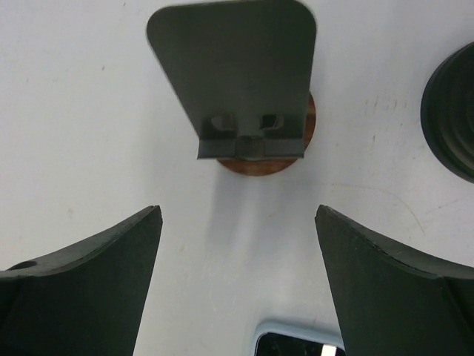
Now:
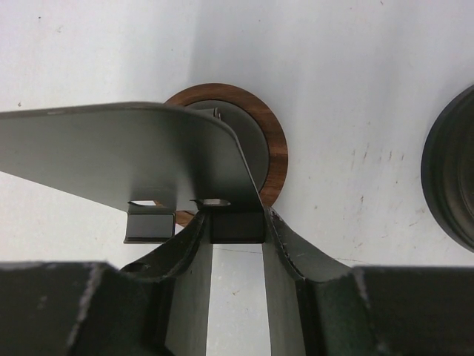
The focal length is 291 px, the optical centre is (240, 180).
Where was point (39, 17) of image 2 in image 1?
[123, 3]
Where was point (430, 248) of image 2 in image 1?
[430, 177]
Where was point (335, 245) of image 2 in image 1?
[353, 175]
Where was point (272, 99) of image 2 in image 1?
hidden
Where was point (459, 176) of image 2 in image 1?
[450, 114]
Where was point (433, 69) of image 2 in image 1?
[428, 38]
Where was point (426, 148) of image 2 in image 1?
[424, 97]
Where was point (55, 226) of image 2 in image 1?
[124, 163]
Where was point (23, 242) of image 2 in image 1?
[97, 177]
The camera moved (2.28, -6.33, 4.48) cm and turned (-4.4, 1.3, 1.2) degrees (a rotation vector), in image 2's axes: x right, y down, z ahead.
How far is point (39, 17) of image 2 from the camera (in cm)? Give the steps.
Match in image 1: (123, 3)
Lens distortion: small
Corrected for the turn = (123, 3) rotated by (4.4, -1.3, -1.2) degrees = (105, -28)
Parallax in x = 105 - 39 = 66 px
Pixels from centre = 105 - 240 = -135 px
Depth = (focal length * move right - pixels from centre * move ahead) / parallax = (291 * 2.28 - (-135) * 4.48) / 66 = (663.48 - (-604.8)) / 66 = 1268.28 / 66 = 19.2 cm
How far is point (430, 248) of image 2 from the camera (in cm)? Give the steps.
Match in image 1: (430, 177)
Lens distortion: small
Corrected for the turn = (430, 177) rotated by (4.4, -1.3, -1.2) degrees = (421, 151)
Parallax in y = 151 - 248 = -97 px
Pixels from centre = 151 - 180 = -29 px
Depth = (focal length * move down - pixels from centre * move ahead) / parallax = (291 * (-6.33) - (-29) * 4.48) / (-97) = (-1842.03 - (-129.92)) / (-97) = -1712.11 / (-97) = 17.7 cm
